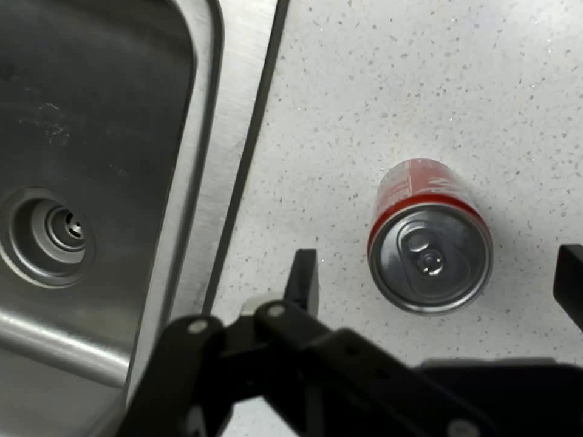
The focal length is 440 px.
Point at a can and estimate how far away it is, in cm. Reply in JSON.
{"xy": [429, 238], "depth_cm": 19.2}
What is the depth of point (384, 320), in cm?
32.2
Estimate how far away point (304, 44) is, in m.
0.273
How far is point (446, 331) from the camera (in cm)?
32.0
